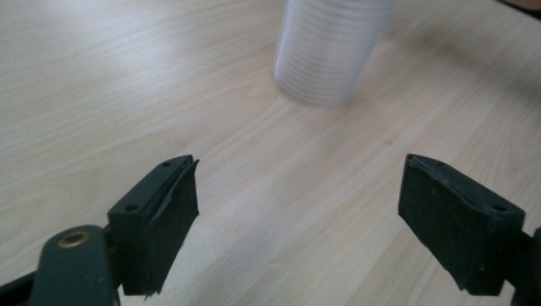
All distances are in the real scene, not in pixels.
distance from point (268, 49) to point (445, 50) is roughly 20 cm
Between point (29, 259) and point (31, 180), the one closer to the camera is point (29, 259).
By my estimate, point (300, 245) is 15 cm from the camera.
